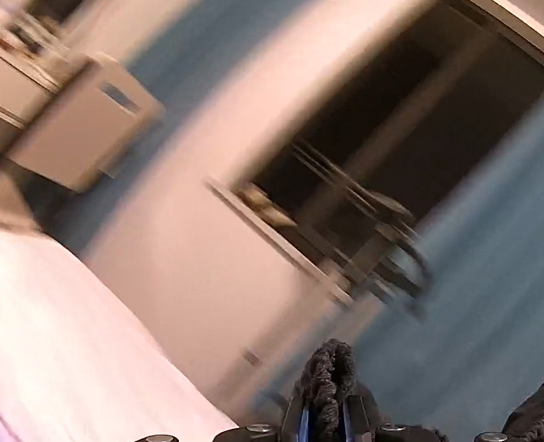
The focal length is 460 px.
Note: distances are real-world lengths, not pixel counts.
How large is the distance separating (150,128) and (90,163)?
644 millimetres

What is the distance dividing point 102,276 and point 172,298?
1.153ft

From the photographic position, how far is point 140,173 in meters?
1.869

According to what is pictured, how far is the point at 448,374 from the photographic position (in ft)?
4.664

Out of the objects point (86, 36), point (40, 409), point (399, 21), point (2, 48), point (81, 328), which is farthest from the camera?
point (399, 21)

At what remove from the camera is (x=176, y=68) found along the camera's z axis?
188.3cm

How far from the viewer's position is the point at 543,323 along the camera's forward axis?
4.516ft

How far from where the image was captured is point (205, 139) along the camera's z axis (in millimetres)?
1878

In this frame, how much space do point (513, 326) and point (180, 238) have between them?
129.6 cm

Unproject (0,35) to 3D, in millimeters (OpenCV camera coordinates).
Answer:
(-825, -593, 1135)

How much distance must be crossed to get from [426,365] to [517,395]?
35.8 cm

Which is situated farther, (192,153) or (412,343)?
(192,153)

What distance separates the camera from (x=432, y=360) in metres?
1.442

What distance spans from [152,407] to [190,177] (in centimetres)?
144.0

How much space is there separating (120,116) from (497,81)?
151.4 cm

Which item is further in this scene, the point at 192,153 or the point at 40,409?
the point at 192,153

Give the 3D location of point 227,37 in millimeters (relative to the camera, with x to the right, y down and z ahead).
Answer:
(-205, -798, 1871)

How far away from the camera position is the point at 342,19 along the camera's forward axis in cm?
188.3

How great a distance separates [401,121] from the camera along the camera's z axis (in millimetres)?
1825

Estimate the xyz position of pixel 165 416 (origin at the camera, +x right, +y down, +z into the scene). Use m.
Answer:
(-0.128, 0.219, 0.484)

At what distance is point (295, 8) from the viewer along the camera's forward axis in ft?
6.042

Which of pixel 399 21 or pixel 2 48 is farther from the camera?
pixel 399 21

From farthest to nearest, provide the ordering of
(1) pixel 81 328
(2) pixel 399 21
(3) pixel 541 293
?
(2) pixel 399 21 → (3) pixel 541 293 → (1) pixel 81 328
